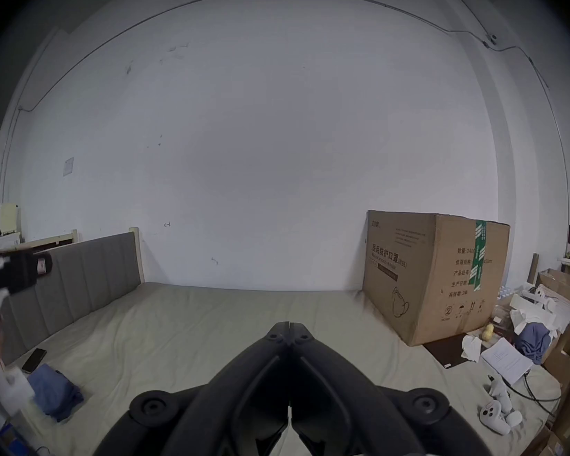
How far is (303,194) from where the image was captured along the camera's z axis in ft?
3.672

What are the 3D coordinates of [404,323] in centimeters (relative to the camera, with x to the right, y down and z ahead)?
(47.1, 36.8, 61.7)

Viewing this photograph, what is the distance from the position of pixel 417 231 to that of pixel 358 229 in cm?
51.5

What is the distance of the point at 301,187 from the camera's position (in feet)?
3.661

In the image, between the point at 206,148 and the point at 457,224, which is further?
the point at 206,148

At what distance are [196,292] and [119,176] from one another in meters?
1.044

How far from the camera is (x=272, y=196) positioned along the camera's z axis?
112.2cm

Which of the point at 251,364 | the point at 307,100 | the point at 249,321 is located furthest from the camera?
the point at 307,100

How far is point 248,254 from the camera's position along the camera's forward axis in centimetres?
115.0

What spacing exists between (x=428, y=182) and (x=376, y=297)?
0.857 m

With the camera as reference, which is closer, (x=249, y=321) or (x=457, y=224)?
(x=457, y=224)

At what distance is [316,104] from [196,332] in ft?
4.442

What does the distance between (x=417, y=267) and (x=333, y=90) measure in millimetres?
1130

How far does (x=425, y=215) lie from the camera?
0.576 meters

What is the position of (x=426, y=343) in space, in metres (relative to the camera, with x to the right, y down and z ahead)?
(0.547, 0.434, 0.536)

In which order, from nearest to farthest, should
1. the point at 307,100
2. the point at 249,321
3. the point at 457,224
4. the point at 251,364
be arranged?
1. the point at 251,364
2. the point at 457,224
3. the point at 249,321
4. the point at 307,100

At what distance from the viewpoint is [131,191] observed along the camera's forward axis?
1111 millimetres

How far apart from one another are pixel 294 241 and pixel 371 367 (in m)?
0.790

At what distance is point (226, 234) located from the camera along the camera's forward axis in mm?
1141

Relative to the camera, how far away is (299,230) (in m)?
1.139

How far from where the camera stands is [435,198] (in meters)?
1.105

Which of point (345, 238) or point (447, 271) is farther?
point (345, 238)

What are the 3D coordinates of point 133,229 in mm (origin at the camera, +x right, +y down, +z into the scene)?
(-1049, -10, 1108)
